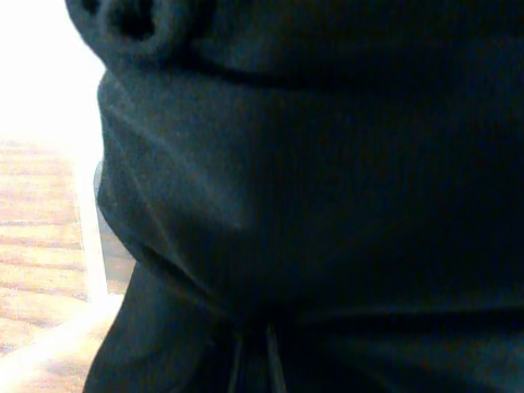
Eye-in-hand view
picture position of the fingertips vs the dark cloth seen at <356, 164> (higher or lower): lower
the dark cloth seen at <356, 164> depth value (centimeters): 12.5
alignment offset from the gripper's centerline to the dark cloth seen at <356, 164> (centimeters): right by 3.9; up by 2.8
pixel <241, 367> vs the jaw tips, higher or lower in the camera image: lower
